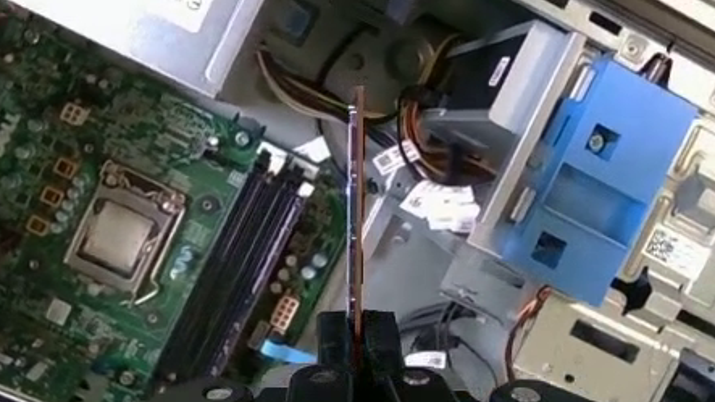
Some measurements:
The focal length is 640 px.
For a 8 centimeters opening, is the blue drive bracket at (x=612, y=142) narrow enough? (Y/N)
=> Y
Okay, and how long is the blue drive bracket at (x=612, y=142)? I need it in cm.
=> Maybe 8.0 centimeters.
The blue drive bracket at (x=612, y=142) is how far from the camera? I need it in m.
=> 0.229 meters from the camera.
